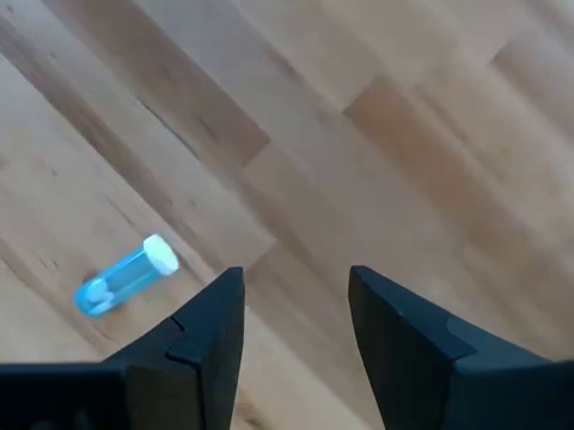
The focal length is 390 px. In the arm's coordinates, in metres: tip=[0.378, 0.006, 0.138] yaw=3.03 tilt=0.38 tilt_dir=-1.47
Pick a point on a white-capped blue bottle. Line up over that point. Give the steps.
White-capped blue bottle: pixel (151, 263)
Spot straight below the gripper: (300, 245)
Error right in the picture ≈ -0.091 m
Error up in the picture ≈ -0.011 m
Picture right, in the arm's axes = (cos(yaw), sin(yaw)) = (cos(3.03), sin(3.03)) = (-0.994, 0.111)
Picture up, in the arm's axes = (-sin(yaw), cos(yaw)) = (-0.111, -0.994)
Move = error right × picture right + error up × picture up = -0.091 × (-0.994, 0.111) + (-0.011) × (-0.111, -0.994) = (0.092, 0.001) m
New position = tip + move = (0.378, 0.006) + (0.092, 0.001) = (0.470, 0.007) m
Distance to move = √(0.092² + 0.001²) = 0.092 m
Lined up already (within 0.02 m)? 0.092 ≥ 0.02, so no
